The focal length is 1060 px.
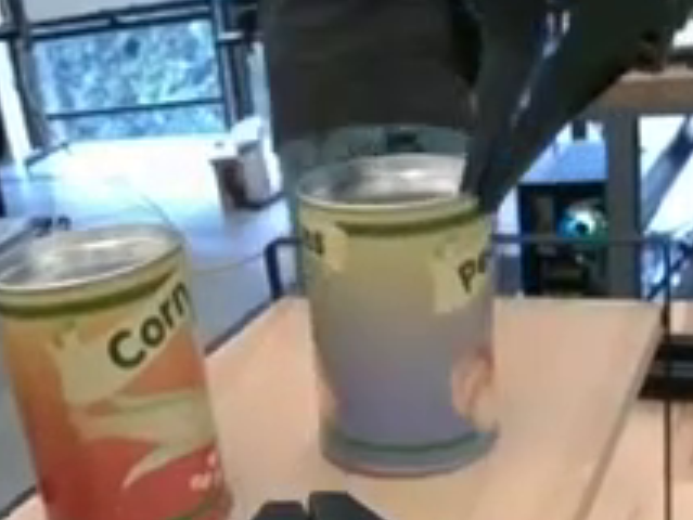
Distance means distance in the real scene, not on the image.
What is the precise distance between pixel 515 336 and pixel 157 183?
4277mm

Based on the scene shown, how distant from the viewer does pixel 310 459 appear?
388mm

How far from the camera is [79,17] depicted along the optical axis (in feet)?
16.078

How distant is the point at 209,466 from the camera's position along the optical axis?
352 mm

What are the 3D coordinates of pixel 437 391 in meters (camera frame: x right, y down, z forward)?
(0.030, 0.046, 0.369)

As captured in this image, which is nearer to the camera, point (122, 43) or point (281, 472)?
point (281, 472)

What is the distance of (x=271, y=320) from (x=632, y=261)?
67.61 inches

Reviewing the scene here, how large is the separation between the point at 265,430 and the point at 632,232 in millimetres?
1768

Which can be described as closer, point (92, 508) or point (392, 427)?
point (92, 508)

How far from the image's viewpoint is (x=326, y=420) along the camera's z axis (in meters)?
0.396

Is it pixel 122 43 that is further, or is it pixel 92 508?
pixel 122 43

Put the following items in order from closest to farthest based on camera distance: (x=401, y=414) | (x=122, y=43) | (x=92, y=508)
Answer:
(x=92, y=508) < (x=401, y=414) < (x=122, y=43)

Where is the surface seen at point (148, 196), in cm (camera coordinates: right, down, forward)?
(-86.4, -27.0, 450.9)

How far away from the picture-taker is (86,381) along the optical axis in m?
0.328

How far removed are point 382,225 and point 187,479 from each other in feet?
0.346

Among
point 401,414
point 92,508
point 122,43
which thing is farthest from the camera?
point 122,43

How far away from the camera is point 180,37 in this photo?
4.827m

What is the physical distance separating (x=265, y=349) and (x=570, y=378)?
146 mm

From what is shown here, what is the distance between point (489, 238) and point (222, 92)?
452.4 cm

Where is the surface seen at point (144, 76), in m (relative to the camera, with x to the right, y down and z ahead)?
(-0.956, -0.854, 4.939)

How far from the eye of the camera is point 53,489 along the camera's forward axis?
13.49 inches

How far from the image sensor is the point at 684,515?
602 mm

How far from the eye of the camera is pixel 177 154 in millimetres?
4998
